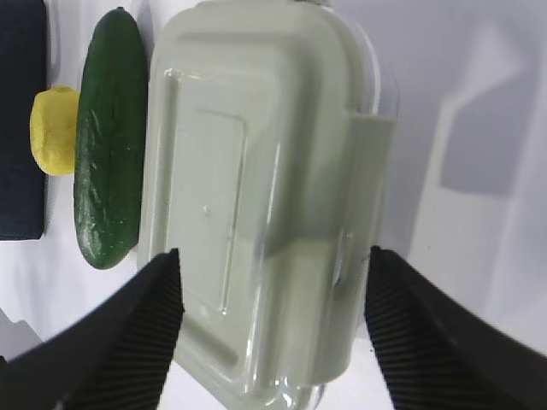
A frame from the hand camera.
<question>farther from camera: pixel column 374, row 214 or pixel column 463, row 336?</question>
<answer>Comparing pixel column 463, row 336 and pixel column 374, row 214, the more distant object is pixel column 374, row 214.</answer>
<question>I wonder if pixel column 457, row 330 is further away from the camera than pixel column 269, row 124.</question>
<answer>No.</answer>
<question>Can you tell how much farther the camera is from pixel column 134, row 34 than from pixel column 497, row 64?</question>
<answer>Along the viewing axis, pixel column 134, row 34 lies beyond pixel column 497, row 64 by 0.132 metres.</answer>
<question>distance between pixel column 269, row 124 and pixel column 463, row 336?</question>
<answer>The direct distance between pixel column 269, row 124 and pixel column 463, row 336 works out to 0.078 metres.</answer>
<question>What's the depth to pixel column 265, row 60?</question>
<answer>From the lens, pixel column 265, row 60 is about 0.126 metres away.</answer>
